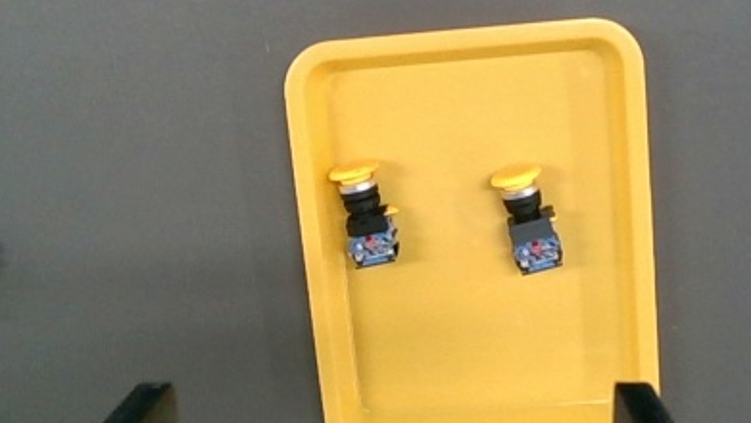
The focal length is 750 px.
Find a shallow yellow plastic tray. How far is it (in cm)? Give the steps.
Pixel: (452, 354)
Edges: (304, 249), (650, 230)
Span in pixels = sqrt((650 - 304)^2 + (249 - 230)^2) = 347 px
Actual span ≈ 26.3 cm
Depth = focal length * actual span / span in pixels = 750 * 26.3 / 347 = 56.8 cm
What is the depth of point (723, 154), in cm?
57.2
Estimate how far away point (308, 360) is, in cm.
62.3
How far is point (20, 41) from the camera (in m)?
0.601
